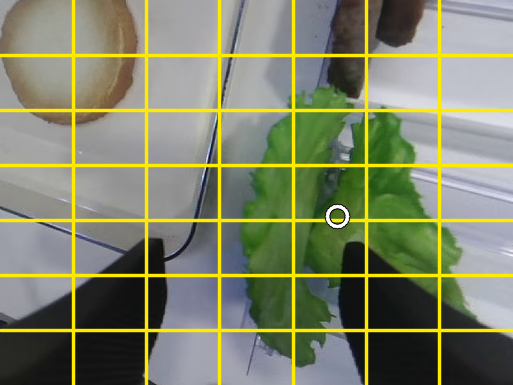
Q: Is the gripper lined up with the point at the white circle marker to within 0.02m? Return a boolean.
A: false
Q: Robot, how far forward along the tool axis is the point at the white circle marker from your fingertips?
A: 0.053m
